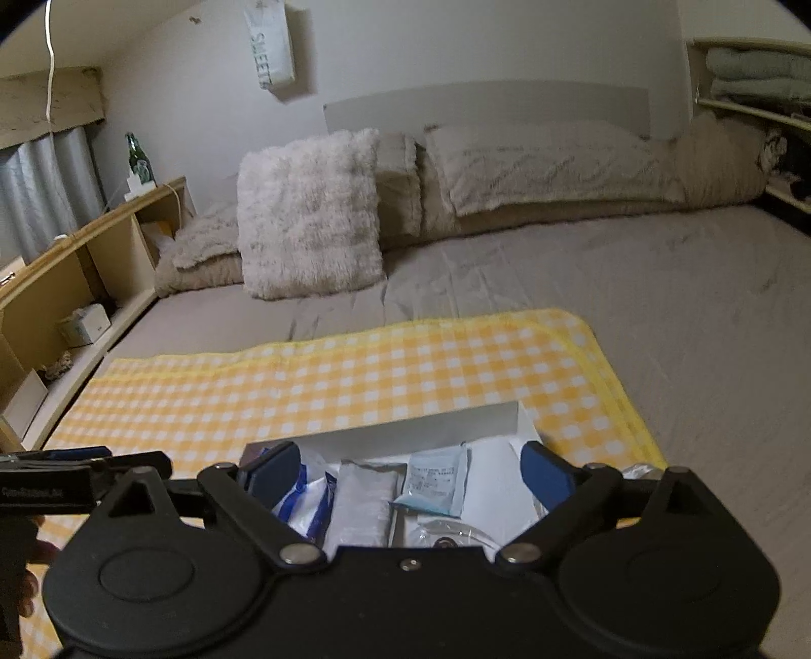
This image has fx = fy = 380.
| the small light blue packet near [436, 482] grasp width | 6.3 cm |
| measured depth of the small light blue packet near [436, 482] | 37.0 cm |
